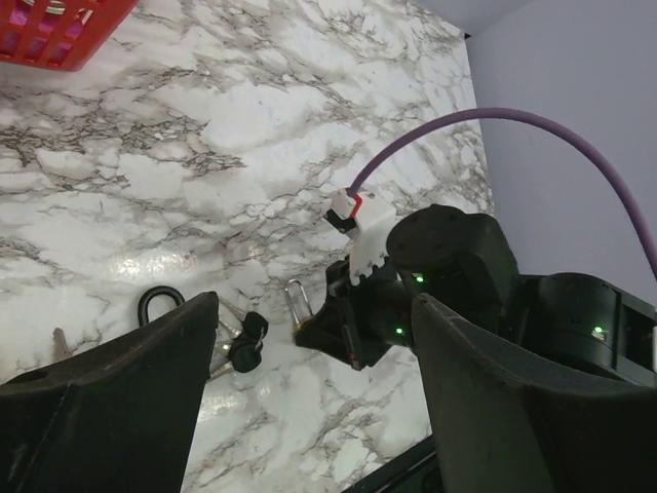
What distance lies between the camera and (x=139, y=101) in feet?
1.205

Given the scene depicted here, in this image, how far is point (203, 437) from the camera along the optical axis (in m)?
0.363

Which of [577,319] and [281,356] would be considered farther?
[281,356]

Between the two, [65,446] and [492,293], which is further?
[492,293]

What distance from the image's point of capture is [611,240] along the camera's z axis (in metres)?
0.692

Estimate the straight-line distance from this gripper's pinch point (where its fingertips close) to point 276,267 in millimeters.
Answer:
297

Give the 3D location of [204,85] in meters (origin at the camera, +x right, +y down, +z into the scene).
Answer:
(-0.131, -0.172, 0.414)

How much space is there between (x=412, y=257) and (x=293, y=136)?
28.6 centimetres

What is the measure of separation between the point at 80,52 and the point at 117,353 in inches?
11.90

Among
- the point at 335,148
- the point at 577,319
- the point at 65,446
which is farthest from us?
the point at 335,148

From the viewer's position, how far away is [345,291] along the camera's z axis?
13.24 inches

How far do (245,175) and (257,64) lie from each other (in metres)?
0.138

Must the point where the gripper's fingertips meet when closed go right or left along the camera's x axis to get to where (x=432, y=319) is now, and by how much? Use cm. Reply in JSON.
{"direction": "right", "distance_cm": 3.7}

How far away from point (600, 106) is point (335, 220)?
0.625 metres

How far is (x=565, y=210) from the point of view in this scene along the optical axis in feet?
2.437

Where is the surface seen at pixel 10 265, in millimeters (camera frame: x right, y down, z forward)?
(-234, 10, 290)

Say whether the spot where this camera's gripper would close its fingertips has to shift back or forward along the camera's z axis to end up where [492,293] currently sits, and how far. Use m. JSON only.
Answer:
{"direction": "forward", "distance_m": 0.100}

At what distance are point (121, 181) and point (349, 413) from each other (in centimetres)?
35.2

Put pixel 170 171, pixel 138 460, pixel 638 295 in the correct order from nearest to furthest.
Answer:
pixel 138 460 < pixel 170 171 < pixel 638 295

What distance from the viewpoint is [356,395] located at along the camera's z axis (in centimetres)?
49.1

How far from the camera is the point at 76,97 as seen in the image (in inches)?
13.13

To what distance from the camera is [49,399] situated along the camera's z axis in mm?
62

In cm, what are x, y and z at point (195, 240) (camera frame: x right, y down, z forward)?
(-13.0, -1.0, 38.5)

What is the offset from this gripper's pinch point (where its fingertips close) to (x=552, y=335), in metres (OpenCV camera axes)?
(0.143, 0.033, 0.097)

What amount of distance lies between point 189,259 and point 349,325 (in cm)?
16.3

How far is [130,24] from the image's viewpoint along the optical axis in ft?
1.222

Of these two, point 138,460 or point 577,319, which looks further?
point 577,319
